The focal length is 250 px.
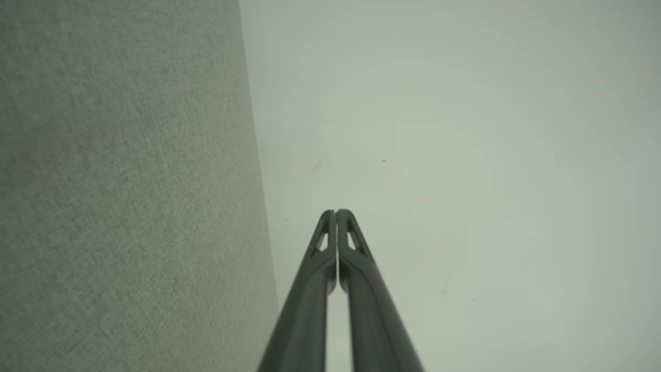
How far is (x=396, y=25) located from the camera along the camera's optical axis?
46.1cm

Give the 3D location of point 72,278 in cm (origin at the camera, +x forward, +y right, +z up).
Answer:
(11.1, -11.8, -4.7)

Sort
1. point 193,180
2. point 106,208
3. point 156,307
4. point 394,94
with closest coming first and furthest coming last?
point 106,208, point 156,307, point 193,180, point 394,94

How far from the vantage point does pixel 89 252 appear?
119 mm

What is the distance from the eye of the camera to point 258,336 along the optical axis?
1.223 ft

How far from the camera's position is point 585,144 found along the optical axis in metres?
0.54

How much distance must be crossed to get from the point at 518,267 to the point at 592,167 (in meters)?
0.30

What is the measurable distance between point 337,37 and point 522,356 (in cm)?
116.1

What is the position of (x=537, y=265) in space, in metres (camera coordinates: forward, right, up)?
(0.656, 0.562, -0.236)

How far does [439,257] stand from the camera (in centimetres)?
69.2

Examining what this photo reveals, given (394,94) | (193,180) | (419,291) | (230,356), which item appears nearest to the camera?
(193,180)

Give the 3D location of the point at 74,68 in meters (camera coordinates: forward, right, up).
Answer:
(0.108, -0.114, 0.049)

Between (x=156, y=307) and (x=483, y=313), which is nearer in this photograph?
(x=156, y=307)

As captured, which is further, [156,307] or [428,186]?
[428,186]

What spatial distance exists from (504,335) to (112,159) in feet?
3.68

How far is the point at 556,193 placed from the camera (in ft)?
1.93

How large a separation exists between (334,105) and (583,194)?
2.054 ft

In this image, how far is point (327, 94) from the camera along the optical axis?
1.690ft

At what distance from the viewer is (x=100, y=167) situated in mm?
124

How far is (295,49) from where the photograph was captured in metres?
0.48

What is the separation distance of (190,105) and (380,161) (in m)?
0.44

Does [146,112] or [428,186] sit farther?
[428,186]

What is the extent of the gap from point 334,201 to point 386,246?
0.647 ft
